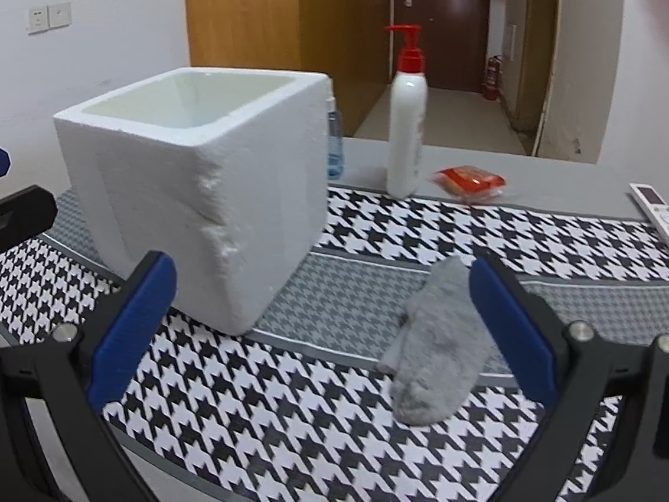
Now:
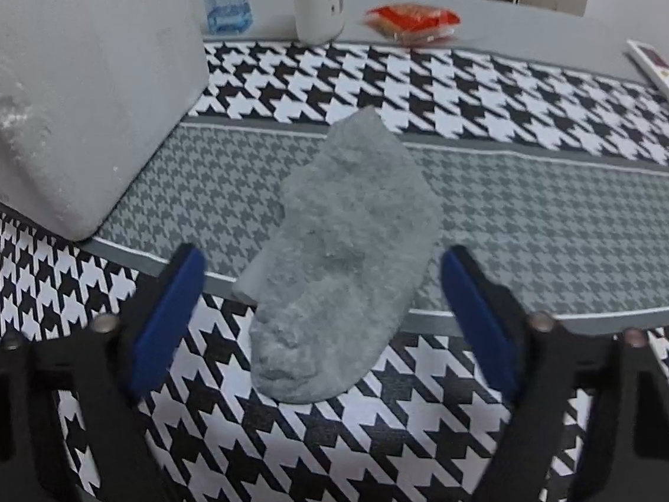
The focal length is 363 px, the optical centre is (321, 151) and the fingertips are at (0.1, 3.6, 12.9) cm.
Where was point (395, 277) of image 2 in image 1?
[476, 354]
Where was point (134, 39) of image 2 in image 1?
[298, 194]
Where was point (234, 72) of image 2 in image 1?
[342, 215]
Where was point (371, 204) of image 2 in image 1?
[461, 314]
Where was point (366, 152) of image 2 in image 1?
[458, 285]
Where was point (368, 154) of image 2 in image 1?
[459, 286]
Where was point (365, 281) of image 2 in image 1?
[457, 357]
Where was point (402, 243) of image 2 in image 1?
[479, 336]
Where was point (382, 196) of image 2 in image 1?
[467, 310]
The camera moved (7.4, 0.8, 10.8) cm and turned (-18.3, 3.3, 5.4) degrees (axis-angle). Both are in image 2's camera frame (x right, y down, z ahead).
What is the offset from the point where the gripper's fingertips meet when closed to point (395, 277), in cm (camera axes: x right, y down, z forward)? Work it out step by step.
Match in image 1: (476, 354)
Lens distortion: too large to triangulate
Depth by eye ≈ 14.1 cm
Right of the camera ≈ 3.0 cm
Down from the camera ≈ 5.2 cm
From the fingertips = (right, down, depth) - fingertips = (3.0, 5.2, 14.1) - (0.1, 3.6, 12.9) = (2.9, 1.6, 1.2) cm
Between the fingers? maybe
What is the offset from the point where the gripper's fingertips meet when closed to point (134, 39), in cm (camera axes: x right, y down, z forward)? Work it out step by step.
Match in image 1: (298, 194)
Lens distortion: too large to triangulate
Depth by eye ≈ 18.5 cm
Right of the camera ≈ -11.0 cm
Down from the camera ≈ -6.6 cm
From the fingertips = (right, down, depth) - fingertips = (-11.0, -6.6, 18.5) - (0.1, 3.6, 12.9) = (-11.1, -10.2, 5.6) cm
Between the fingers? no
